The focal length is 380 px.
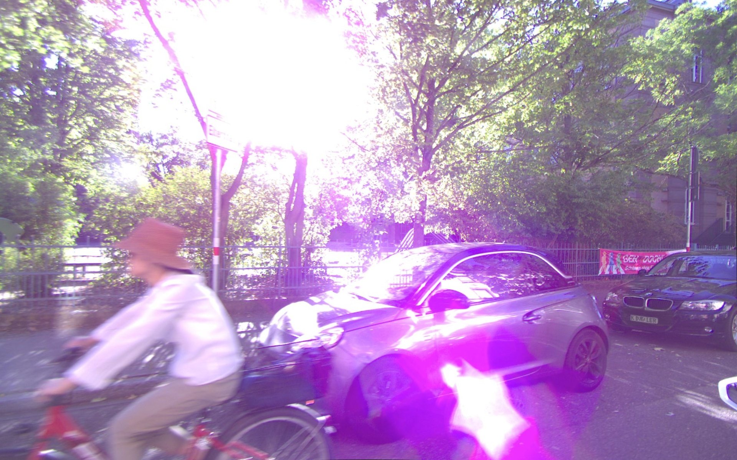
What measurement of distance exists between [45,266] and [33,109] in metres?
12.6

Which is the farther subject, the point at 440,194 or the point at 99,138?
the point at 99,138

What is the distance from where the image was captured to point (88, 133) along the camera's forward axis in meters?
15.6

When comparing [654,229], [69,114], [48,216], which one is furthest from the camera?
[69,114]

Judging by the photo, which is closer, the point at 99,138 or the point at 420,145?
the point at 420,145

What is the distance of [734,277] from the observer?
587 cm

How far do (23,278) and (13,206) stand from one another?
13.0 ft

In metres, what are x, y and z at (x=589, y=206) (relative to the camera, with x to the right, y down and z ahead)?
(5.90, -0.70, 10.22)

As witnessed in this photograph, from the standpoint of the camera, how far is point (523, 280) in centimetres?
370

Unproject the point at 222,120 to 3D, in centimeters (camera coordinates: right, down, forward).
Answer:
(-179, -129, 454)

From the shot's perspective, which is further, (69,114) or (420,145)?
(69,114)

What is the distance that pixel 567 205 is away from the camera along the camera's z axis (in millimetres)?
11147

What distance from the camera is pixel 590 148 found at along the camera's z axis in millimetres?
11215

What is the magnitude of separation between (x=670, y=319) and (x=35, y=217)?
13176mm

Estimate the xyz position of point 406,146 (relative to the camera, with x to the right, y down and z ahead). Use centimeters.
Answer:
(76, -181, 824)

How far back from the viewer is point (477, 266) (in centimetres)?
376

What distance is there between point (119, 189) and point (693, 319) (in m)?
10.9

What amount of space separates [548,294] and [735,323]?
4127mm

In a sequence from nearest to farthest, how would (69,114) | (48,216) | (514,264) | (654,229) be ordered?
1. (514,264)
2. (48,216)
3. (654,229)
4. (69,114)

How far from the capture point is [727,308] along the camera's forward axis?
5392mm

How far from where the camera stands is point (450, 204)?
31.9 feet

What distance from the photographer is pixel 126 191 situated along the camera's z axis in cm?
854

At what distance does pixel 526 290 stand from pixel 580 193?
294 inches
